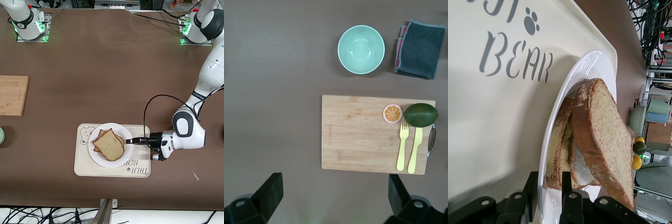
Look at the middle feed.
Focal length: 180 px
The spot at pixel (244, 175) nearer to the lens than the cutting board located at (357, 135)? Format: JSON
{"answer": false}
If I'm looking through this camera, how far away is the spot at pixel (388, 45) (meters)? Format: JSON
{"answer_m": 0.493}
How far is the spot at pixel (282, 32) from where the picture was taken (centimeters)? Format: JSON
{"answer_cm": 52.3}
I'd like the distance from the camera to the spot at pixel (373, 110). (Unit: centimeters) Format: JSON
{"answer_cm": 52.3}
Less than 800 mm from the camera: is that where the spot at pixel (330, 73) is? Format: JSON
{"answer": true}
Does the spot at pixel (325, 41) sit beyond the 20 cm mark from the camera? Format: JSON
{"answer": true}
